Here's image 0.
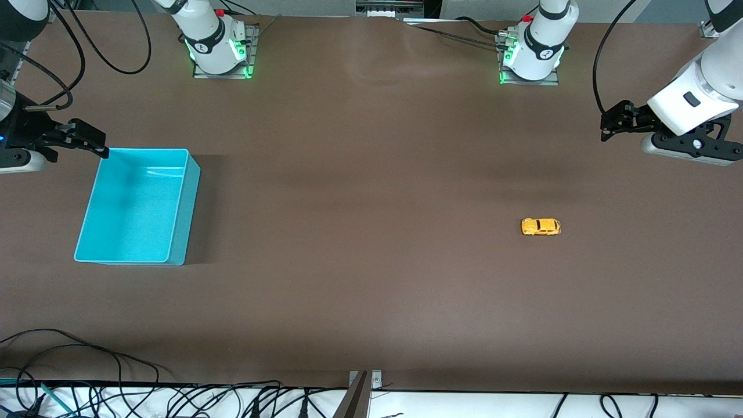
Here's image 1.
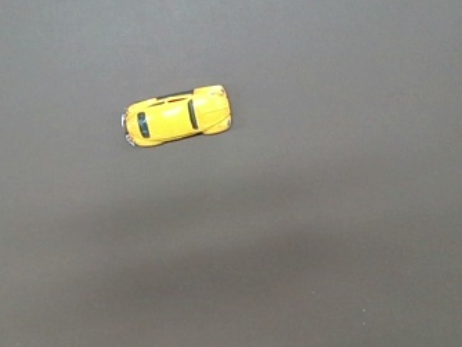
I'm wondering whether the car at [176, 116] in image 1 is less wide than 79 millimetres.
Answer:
yes
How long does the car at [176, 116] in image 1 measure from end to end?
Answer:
110 millimetres
